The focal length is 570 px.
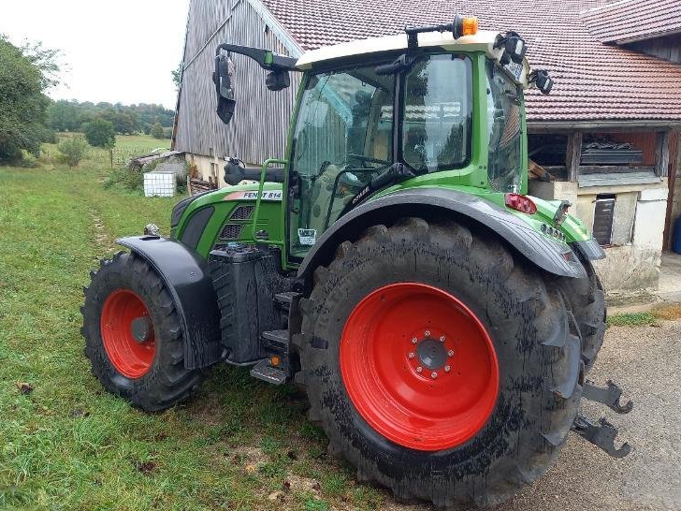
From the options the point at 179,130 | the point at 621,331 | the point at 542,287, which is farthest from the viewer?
the point at 179,130

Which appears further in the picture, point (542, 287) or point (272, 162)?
point (272, 162)

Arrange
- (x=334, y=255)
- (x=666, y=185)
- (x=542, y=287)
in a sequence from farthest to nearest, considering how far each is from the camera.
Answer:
(x=666, y=185) → (x=334, y=255) → (x=542, y=287)

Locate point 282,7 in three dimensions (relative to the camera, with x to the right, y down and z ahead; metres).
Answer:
(-1.07, -4.63, 10.55)

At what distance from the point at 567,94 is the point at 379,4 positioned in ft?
16.4

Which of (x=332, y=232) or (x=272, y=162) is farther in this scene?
(x=272, y=162)

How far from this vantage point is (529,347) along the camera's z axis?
2511mm

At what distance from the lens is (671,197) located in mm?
10572

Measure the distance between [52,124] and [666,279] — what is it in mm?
61887

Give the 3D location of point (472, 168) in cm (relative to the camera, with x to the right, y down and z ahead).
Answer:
(71, -46, 303)

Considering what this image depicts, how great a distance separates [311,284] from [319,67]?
133 centimetres

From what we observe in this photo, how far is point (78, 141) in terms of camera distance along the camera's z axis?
106ft

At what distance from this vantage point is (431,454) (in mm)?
2761

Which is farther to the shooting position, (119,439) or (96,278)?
(96,278)

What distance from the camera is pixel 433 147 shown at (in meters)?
3.13

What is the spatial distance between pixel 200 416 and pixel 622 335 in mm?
4788

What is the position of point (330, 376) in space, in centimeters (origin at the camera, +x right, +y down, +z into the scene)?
(-5, 64, 302)

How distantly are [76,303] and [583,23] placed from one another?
11.9 m

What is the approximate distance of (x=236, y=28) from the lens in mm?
12834

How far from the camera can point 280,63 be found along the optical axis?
144 inches

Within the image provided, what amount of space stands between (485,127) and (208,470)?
2412 millimetres

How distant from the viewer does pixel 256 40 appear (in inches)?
443

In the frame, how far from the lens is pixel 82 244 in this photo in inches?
380
